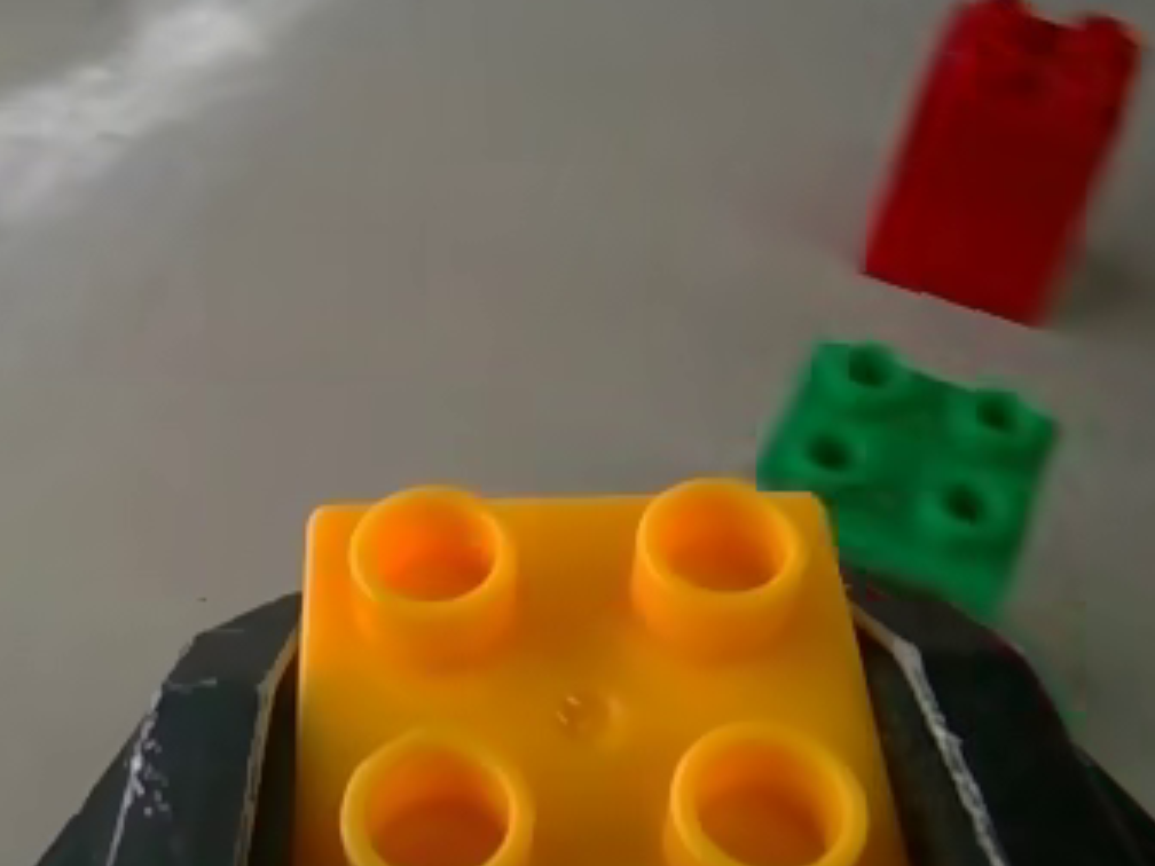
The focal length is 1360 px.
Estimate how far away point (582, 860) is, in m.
0.072
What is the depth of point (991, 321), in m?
0.226
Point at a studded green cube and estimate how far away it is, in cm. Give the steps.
Position in the image: (926, 469)
Edges: (783, 418), (1028, 518)
Span in pixels = sqrt((1028 - 783)^2 + (518 - 418)^2) = 265 px
Actual span: about 3.2 cm
Distance from the camera = focal length * actual span / span in pixels = 1360 * 3.2 / 265 = 16.4 cm
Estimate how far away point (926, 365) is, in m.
0.220
